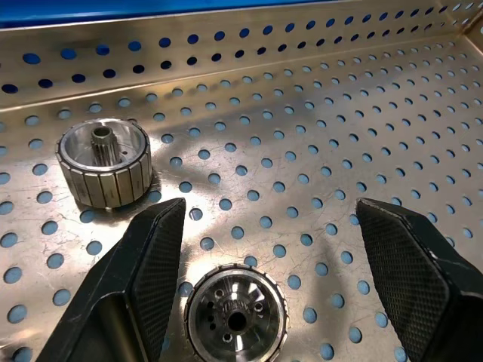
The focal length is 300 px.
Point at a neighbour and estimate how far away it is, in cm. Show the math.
Location: (104, 163)
Opposite edges: (99, 118), (108, 207)
Apparent span = √((108 − 99)² + (207 − 118)²) = 89 px
Actual span ≈ 3.9 cm
Depth = focal length × actual span ÷ apparent span = 300 × 3.9 ÷ 89 = 13.1 cm
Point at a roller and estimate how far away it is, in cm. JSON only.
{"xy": [235, 315], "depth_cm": 10.7}
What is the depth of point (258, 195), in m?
0.151
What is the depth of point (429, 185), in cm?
17.7
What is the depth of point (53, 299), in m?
0.113
